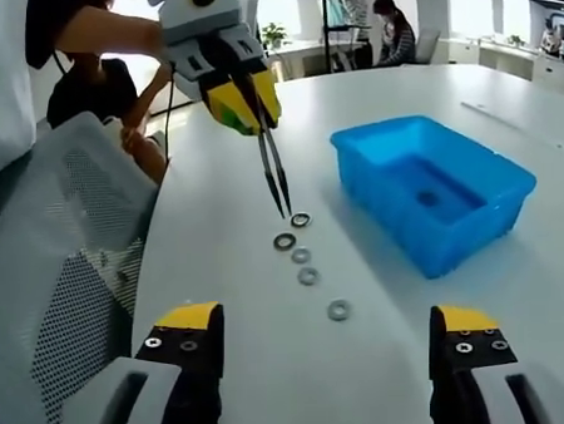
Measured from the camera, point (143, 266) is 0.23 m away.
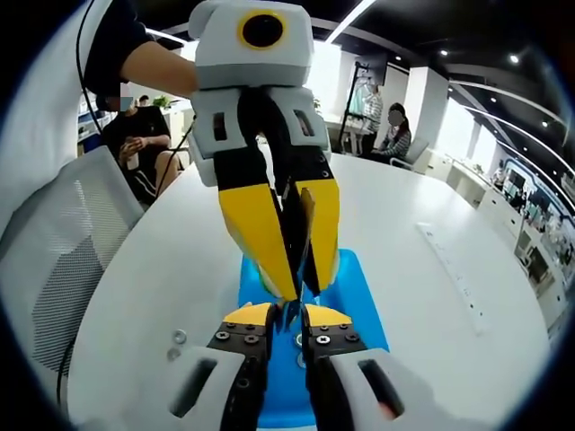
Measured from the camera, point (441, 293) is 0.22 m away.
